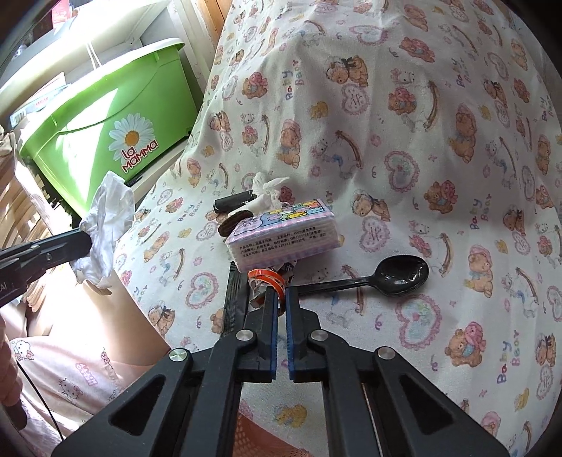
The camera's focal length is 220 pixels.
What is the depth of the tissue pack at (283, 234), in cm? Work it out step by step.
Real size ≈ 7.1 cm
Endpoints: (229, 250), (334, 220)
Size in pixels = sqrt((334 - 229)^2 + (250 - 220)^2) = 109 px
Depth = focal length * real size / size in pixels = 220 * 7.1 / 109 = 14.3 cm
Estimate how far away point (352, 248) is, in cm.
16.2
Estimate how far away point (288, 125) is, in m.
0.19
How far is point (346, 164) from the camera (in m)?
0.19
